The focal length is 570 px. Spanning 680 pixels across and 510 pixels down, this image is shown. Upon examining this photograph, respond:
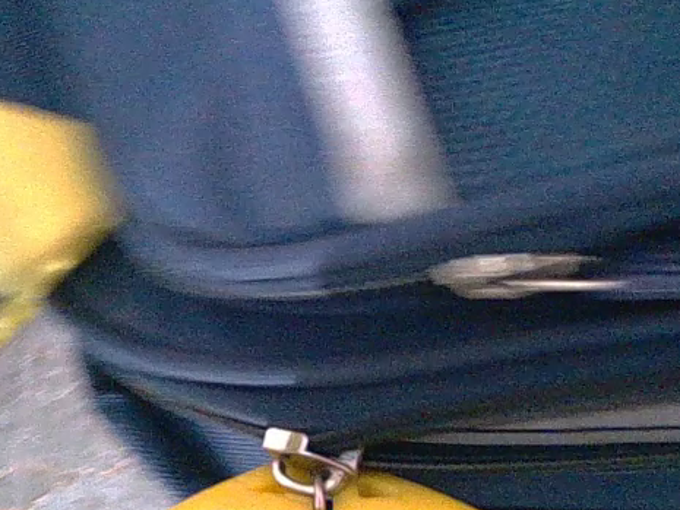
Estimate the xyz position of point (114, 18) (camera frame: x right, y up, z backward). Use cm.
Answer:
(-4.2, 4.4, -10.8)

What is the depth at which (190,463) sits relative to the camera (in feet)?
0.375

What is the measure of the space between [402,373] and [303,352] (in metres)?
0.016

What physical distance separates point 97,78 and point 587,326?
9.5 centimetres

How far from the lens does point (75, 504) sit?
0.212m

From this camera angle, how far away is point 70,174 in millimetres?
103

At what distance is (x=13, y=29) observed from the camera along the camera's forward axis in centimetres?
11.8

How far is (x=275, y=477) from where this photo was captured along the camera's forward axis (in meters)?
0.081

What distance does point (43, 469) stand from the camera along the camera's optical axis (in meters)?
0.223

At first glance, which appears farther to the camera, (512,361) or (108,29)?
(108,29)

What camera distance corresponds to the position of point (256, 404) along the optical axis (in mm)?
90

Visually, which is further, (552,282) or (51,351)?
(51,351)

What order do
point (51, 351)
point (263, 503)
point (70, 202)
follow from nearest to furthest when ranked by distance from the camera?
1. point (263, 503)
2. point (70, 202)
3. point (51, 351)

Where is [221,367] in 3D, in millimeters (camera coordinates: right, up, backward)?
(-19, -18, -92)

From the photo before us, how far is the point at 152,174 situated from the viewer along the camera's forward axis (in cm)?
10.0

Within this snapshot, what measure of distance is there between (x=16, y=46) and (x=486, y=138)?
9.8 centimetres

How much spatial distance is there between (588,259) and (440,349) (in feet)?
0.079

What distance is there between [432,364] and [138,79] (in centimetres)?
7.2

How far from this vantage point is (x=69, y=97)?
0.363 ft

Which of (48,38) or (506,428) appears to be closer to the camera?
(506,428)

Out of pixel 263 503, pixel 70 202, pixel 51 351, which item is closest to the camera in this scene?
pixel 263 503

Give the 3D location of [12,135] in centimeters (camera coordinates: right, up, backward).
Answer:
(-5.6, 2.0, -9.7)

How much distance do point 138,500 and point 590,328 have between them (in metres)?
0.178
